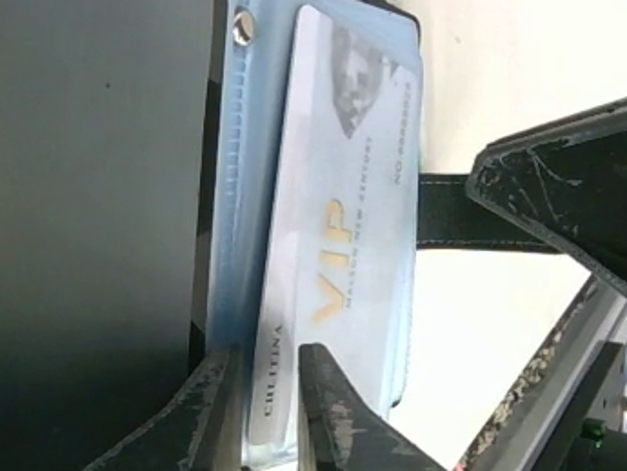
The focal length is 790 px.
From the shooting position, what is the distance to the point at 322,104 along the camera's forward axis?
16.0cm

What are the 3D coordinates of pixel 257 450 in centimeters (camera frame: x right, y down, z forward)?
(-1.1, 4.3, 15.4)

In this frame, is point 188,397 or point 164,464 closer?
point 164,464

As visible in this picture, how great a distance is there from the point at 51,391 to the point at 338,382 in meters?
0.042

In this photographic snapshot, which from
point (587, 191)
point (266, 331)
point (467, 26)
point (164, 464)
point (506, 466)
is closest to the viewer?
point (164, 464)

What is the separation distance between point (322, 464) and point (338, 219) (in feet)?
0.286

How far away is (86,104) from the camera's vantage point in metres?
0.111

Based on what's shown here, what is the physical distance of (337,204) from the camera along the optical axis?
0.554 ft

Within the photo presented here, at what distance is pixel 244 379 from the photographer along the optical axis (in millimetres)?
149

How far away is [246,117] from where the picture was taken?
0.145 metres

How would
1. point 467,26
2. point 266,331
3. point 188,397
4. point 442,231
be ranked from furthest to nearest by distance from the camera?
point 467,26, point 442,231, point 266,331, point 188,397

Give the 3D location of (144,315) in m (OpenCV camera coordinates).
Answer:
(-0.027, 0.013, 0.125)

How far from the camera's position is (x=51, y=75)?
10.5 cm

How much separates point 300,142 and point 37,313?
6.7 centimetres

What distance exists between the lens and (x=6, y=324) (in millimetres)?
102

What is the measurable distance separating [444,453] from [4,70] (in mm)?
202

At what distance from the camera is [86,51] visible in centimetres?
11.0

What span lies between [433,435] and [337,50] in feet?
0.450

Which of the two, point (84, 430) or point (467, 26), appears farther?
point (467, 26)

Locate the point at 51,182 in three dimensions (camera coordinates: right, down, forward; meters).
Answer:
(-0.036, -0.007, 0.107)

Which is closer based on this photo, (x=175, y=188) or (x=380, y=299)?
(x=175, y=188)

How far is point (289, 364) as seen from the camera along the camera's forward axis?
15.9 cm

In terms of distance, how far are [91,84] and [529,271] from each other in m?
0.242
